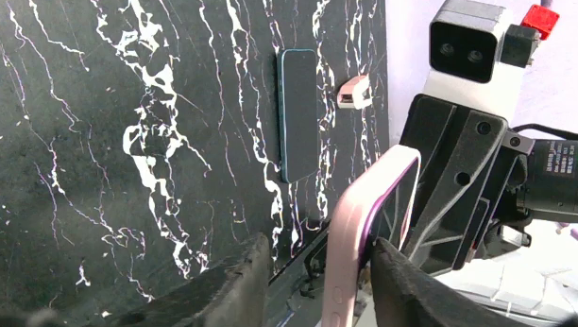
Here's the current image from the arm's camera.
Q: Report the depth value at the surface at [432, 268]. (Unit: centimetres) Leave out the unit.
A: 24.8
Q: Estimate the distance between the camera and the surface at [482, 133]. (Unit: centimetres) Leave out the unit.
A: 23.2
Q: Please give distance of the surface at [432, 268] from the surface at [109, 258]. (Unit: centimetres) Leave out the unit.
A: 21.9
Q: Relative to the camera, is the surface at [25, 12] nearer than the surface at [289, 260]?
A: Yes
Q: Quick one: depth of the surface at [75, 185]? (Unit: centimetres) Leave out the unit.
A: 26.6
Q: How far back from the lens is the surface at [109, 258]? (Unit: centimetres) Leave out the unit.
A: 29.0
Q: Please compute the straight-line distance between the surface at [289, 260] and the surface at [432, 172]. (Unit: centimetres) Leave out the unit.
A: 29.6
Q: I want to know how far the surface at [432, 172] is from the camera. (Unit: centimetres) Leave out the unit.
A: 23.6
